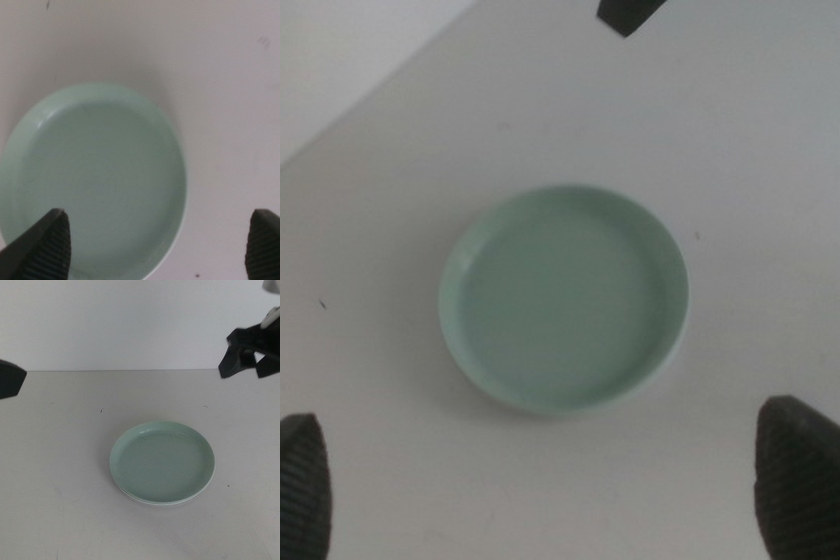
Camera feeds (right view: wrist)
- Any idea how wide the green bowl located at 565,296 is, in centimeters?
= 19.1
- Tell me the distance from the camera to the green bowl located at 565,296. I need it in centimeters.
= 55.3
